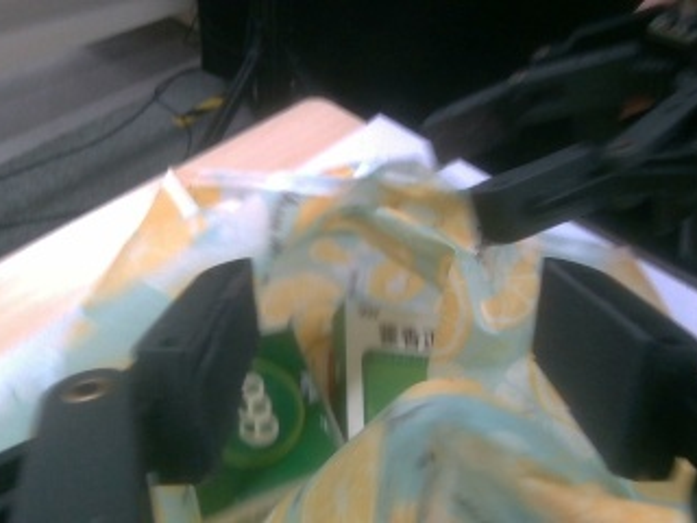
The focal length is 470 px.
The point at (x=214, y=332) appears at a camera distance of 0.08 m.
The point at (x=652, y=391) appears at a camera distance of 0.07 m.
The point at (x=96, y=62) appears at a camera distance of 1.71 m.
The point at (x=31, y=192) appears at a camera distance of 1.26 m.
